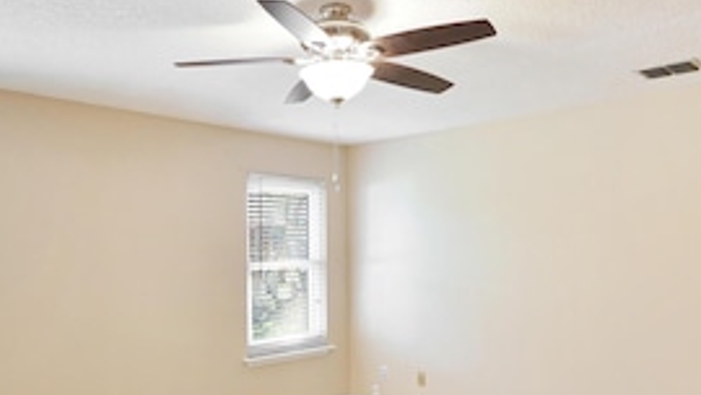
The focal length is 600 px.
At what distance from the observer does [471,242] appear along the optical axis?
15.6ft

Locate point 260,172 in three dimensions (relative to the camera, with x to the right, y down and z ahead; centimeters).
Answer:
(-75, -18, 485)

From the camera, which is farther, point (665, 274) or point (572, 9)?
point (665, 274)

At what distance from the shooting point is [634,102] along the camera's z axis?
13.2ft

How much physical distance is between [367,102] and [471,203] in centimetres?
128

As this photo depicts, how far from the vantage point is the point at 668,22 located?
2.76 meters

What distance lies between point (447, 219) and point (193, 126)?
2.10 meters

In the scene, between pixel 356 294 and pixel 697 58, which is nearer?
pixel 697 58

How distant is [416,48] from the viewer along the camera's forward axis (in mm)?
2149

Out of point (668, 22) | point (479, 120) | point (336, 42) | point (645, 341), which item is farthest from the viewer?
point (479, 120)

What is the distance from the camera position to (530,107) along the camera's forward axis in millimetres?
4289

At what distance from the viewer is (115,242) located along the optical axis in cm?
392

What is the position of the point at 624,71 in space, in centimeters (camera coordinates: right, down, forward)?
(147, -66, 348)

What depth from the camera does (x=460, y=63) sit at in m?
3.26

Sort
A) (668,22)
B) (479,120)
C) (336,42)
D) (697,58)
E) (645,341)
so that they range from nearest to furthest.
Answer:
1. (336,42)
2. (668,22)
3. (697,58)
4. (645,341)
5. (479,120)

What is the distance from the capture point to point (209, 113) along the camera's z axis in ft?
13.6

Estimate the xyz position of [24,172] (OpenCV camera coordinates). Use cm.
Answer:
(-199, -14, 352)

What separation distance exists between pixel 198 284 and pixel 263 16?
2.45 metres

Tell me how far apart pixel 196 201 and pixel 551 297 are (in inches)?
104

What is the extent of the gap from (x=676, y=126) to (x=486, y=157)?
1.26m

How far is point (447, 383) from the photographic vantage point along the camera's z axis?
4.77 metres

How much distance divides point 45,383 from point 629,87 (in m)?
3.96

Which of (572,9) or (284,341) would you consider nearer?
(572,9)
